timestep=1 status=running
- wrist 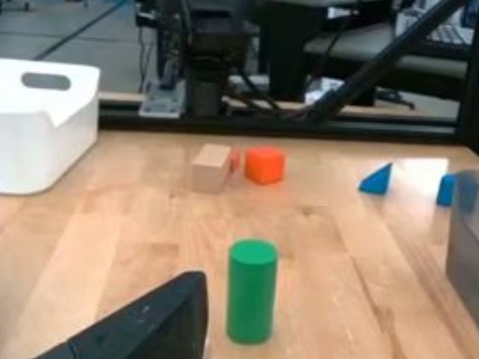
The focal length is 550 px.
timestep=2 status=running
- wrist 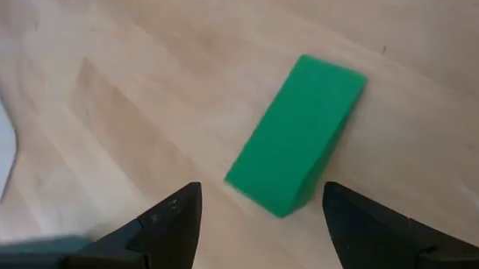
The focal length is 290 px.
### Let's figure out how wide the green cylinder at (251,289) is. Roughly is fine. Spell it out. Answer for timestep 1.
three centimetres

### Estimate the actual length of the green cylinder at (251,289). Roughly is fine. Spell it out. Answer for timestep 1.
seven centimetres

